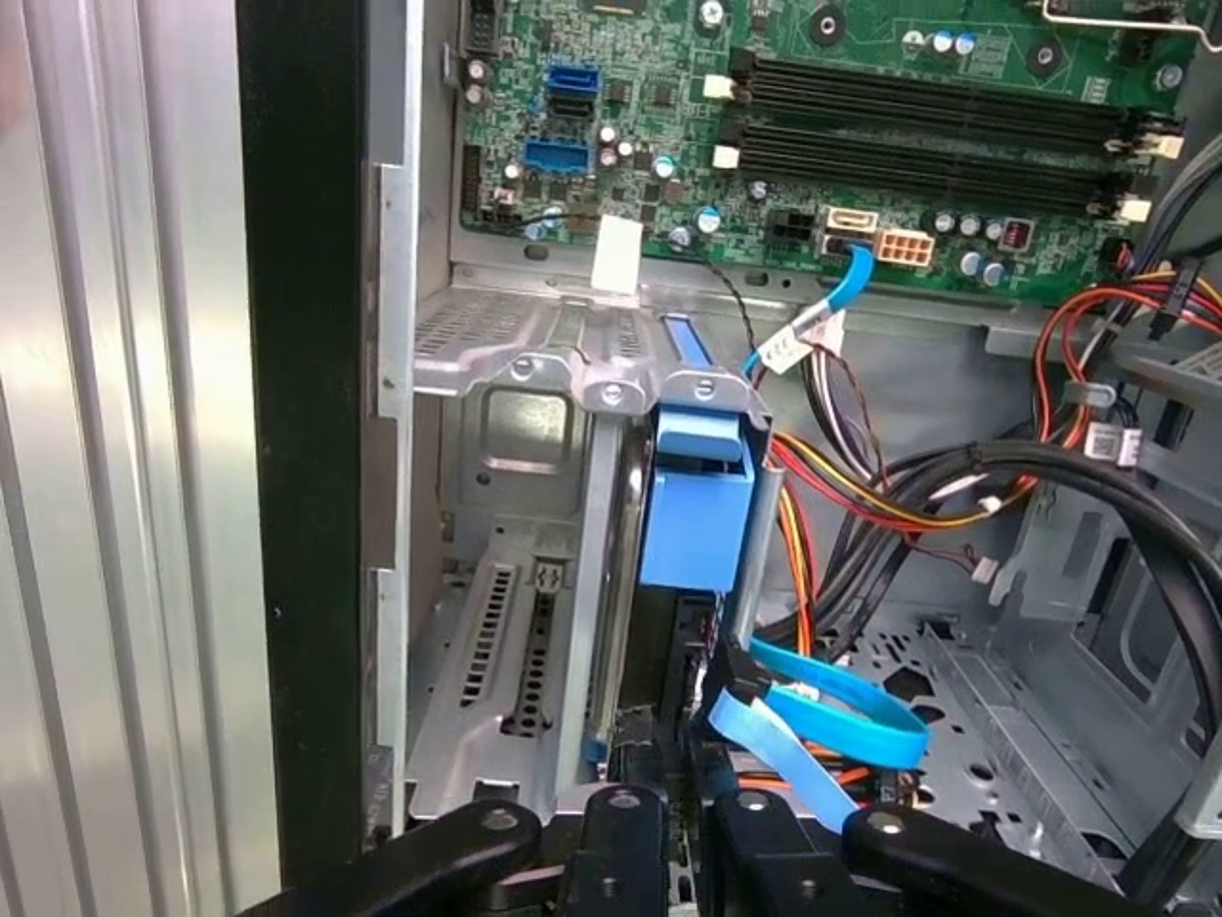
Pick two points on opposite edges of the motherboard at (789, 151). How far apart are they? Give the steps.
Real size ≈ 24.4 cm
Endpoints: (463, 151), (1179, 151)
Size in pixels = 1179 - 463 = 716 px
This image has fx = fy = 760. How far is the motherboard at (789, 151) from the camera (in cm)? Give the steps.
Distance = focal length · real size / size in pixels = 760 · 24.4 / 716 = 25.9 cm
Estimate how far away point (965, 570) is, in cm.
34.5
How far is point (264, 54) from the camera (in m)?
0.116
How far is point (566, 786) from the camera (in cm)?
19.2
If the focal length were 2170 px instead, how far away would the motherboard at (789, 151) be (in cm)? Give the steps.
Distance = focal length · real size / size in pixels = 2170 · 24.4 / 716 = 73.9 cm
